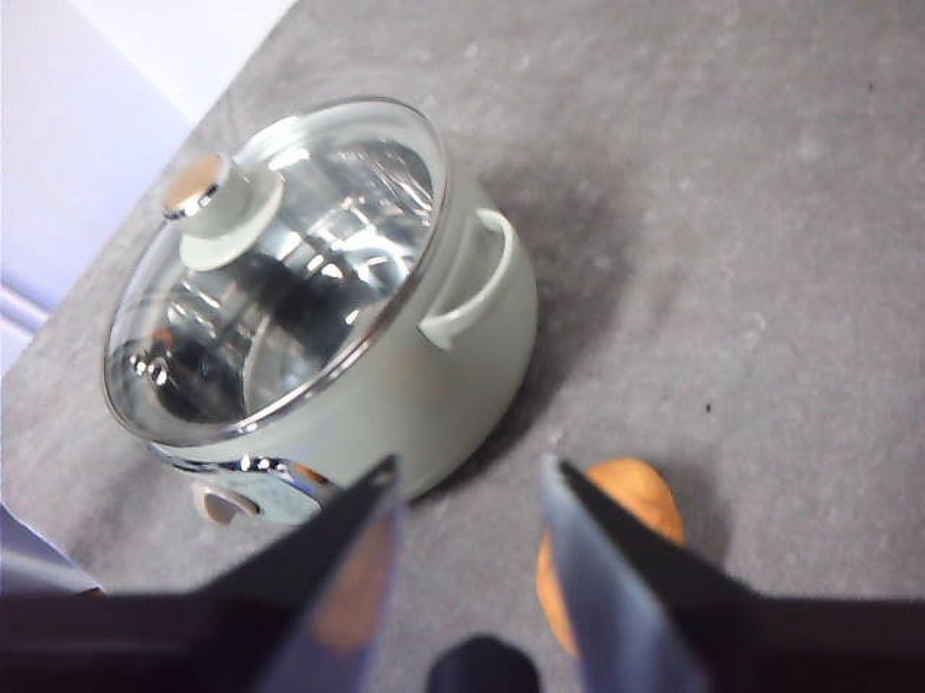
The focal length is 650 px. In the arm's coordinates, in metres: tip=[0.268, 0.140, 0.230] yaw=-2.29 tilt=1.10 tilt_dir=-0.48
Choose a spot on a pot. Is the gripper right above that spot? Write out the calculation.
Pot: at (325, 316)
Spot straight below the gripper: (676, 689)
Offset right in the picture ≈ -0.203 m
Offset up in the picture ≈ 0.257 m
Picture right, in the arm's axes = (cos(yaw), sin(yaw)) = (cos(-2.29), sin(-2.29)) = (-0.659, -0.752)
Picture up, in the arm's axes = (-sin(yaw), cos(yaw)) = (0.752, -0.659)
Move = offset right × picture right + offset up × picture up = -0.203 × (-0.659, -0.752) + 0.257 × (0.752, -0.659) = (0.327, -0.017) m
Target = tip + move = (0.268, 0.140) + (0.327, -0.017) = (0.595, 0.123) m
Distance to move = √(0.327² + (-0.017)²) = 0.327 m
Lined up (within 0.02 m)? 0.327 ≥ 0.02, so no
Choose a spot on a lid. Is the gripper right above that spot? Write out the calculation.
Lid: at (286, 251)
Spot straight below the gripper: (676, 689)
Offset right in the picture ≈ -0.206 m
Offset up in the picture ≈ 0.281 m
Picture right, in the arm's axes = (cos(yaw), sin(yaw)) = (cos(-2.29), sin(-2.29)) = (-0.659, -0.752)
Picture up, in the arm's axes = (-sin(yaw), cos(yaw)) = (0.752, -0.659)
Move = offset right × picture right + offset up × picture up = -0.206 × (-0.659, -0.752) + 0.281 × (0.752, -0.659) = (0.347, -0.030) m
Target = tip + move = (0.268, 0.140) + (0.347, -0.030) = (0.615, 0.110) m
Distance to move = √(0.347² + (-0.030)²) = 0.348 m
Lined up (within 0.02 m)? 0.348 ≥ 0.02, so no
